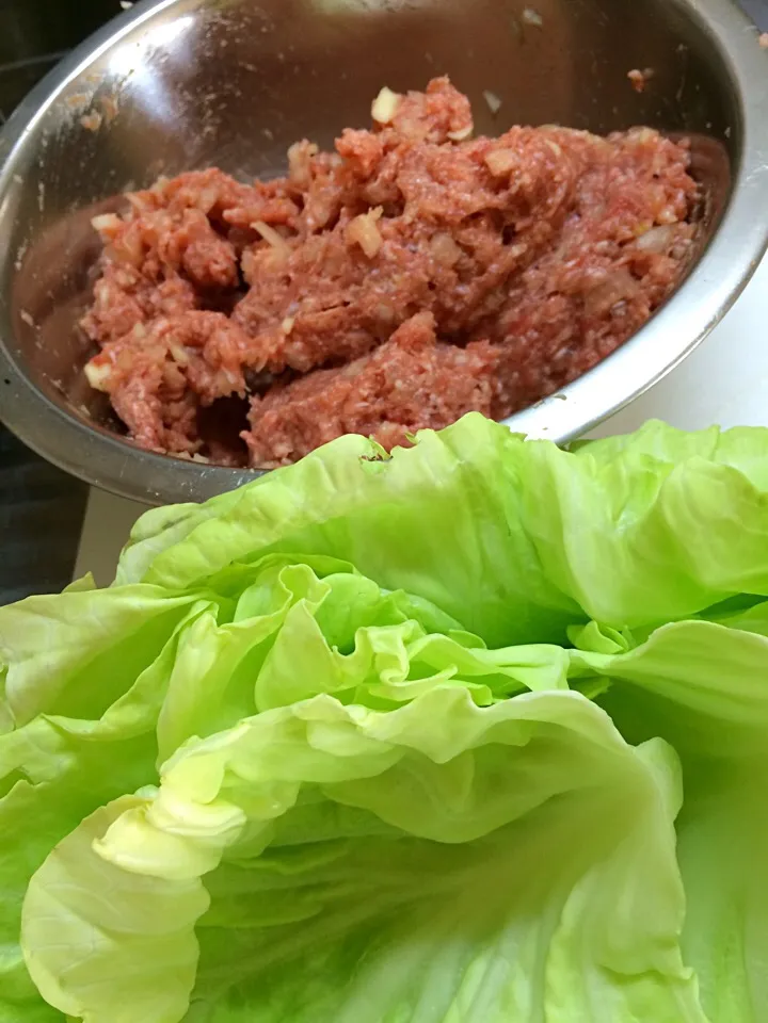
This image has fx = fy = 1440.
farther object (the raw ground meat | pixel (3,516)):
pixel (3,516)
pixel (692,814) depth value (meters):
0.279
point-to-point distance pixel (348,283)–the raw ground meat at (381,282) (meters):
0.013
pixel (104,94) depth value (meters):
0.459
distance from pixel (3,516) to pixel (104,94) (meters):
0.140
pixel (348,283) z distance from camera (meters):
0.409
